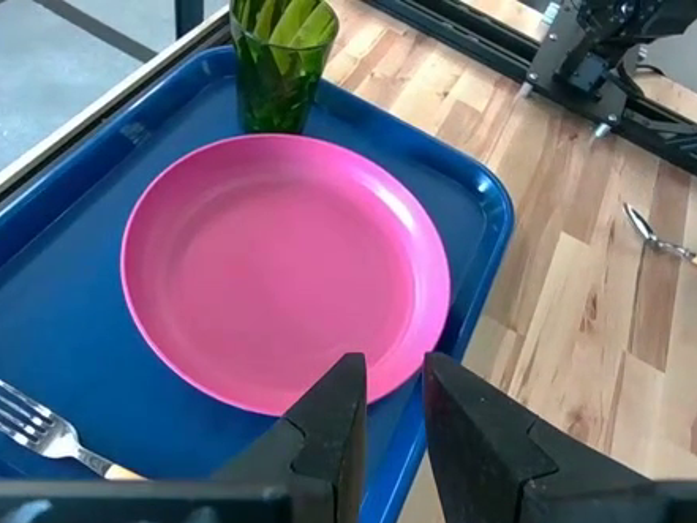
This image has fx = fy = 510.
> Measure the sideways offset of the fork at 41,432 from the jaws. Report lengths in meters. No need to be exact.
The lateral move that lines the hand up with the fork at 41,432 is 0.21 m to the left.
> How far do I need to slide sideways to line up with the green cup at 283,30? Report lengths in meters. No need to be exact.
Measured sideways from the fingers, the position of the green cup at 283,30 is 0.07 m to the left.
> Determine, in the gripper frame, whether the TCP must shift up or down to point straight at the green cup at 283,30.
To aim directly at the green cup at 283,30, the end effector must shift, in its own frame, up.
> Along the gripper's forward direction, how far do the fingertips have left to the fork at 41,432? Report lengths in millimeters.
The forward offset of the fork at 41,432 from the gripper's fingertips along the tool axis is 177 mm.
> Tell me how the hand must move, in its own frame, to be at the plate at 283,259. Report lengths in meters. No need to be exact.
In the gripper's frame, the offset from the fingertips to the plate at 283,259 is 0.07 m to the left, 0.07 m down and 0.31 m forward.
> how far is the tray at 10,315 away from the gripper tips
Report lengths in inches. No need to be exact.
The tray at 10,315 lies roughly 14 in from the fingertips.
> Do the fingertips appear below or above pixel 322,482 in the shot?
The fingertips appear above pixel 322,482 in the shot.
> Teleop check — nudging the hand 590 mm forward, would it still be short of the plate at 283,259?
No
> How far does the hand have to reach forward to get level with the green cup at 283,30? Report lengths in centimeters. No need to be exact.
Along the gripper's pointing direction, the green cup at 283,30 lies ahead of the fingertips by 41 cm.
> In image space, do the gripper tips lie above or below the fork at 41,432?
The gripper tips appear above the fork at 41,432 in the photo.
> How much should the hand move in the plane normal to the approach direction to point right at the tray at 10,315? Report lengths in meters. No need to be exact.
The alignment correction needed for the tray at 10,315 in the end effector's frame is 0.25 m to the left and 0.08 m down.
